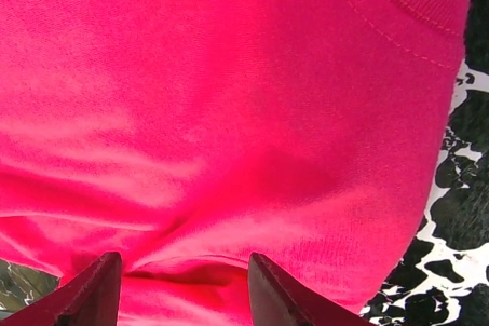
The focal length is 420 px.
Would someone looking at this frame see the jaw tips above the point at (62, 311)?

yes

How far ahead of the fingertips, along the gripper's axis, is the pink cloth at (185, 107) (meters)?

0.050 m

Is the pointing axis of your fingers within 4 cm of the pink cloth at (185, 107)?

yes

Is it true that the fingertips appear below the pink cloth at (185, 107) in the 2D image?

yes

